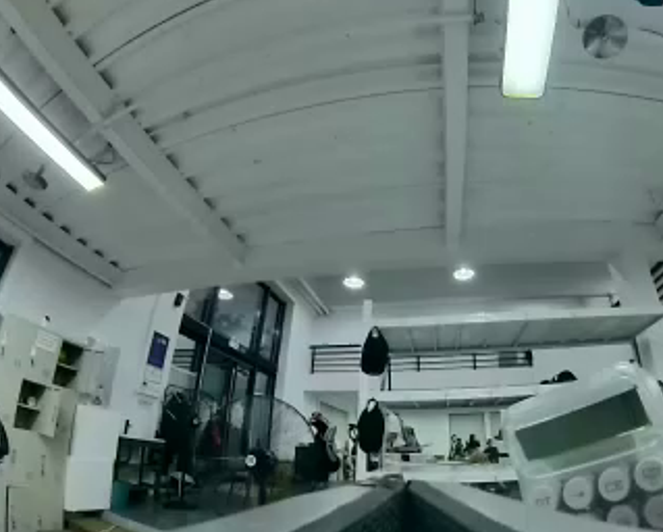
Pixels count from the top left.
Q1. Point to the calculator.
A1. (x=595, y=443)

Q2. From where this photo was taken, how far away is the spot at pixel (x=375, y=50), in meters? A rough figure will do. Reply in plain English.
A2. Looking through the camera, the spot at pixel (x=375, y=50) is about 1.5 meters away.

Q3. quick check: the spot at pixel (x=526, y=483) or the spot at pixel (x=632, y=304) closer to cam? Reply in plain English.
A3. Of the spot at pixel (x=526, y=483) and the spot at pixel (x=632, y=304), nearest the camera position is the spot at pixel (x=526, y=483).

